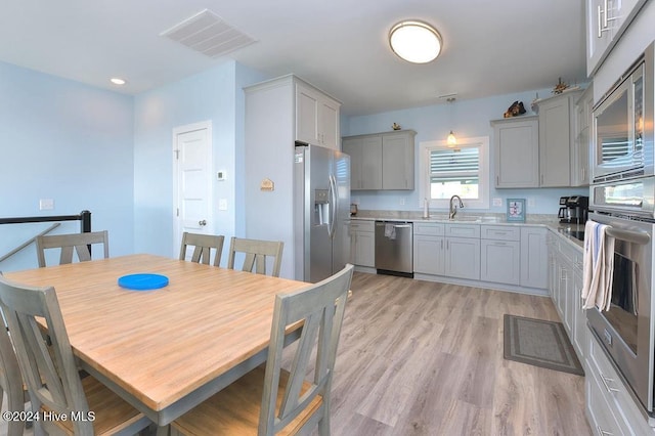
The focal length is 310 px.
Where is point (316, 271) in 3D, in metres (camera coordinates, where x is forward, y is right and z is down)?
(3.39, -0.12, 0.58)

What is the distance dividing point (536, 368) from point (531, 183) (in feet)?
8.85

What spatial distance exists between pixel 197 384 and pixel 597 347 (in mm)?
1734

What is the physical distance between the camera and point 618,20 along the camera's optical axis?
118 cm

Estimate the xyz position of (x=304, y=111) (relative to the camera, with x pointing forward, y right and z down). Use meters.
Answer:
(3.35, -0.25, -1.15)

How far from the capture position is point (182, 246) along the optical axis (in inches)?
95.3

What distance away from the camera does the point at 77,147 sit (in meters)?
3.84

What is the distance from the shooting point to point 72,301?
137cm

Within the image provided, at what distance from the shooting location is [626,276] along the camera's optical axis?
110cm

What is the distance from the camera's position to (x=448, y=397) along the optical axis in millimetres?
1911

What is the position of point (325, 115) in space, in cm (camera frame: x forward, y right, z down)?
(374, -2, -124)

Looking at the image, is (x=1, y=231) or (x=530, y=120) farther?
(x=530, y=120)

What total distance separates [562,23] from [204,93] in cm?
355

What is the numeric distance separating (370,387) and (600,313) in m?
1.31

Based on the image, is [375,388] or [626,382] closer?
[626,382]

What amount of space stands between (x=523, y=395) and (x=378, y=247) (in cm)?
310

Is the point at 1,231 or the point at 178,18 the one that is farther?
the point at 1,231

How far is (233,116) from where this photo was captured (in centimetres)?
337

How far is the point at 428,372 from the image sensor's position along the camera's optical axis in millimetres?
2191

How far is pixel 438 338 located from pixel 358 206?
3.30 m

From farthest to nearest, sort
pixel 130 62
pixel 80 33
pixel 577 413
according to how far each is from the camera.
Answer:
pixel 130 62 → pixel 80 33 → pixel 577 413

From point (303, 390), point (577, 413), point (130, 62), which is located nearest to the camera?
point (303, 390)

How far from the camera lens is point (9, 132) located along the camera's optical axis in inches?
131
